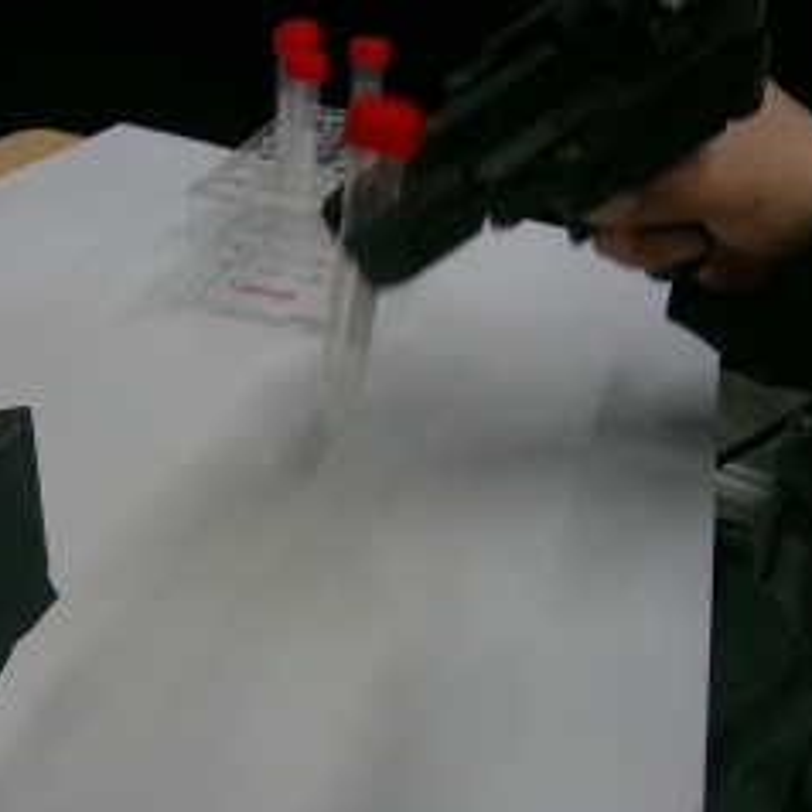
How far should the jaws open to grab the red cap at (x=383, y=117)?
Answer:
1.9 cm
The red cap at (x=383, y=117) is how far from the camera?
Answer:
20.7 cm
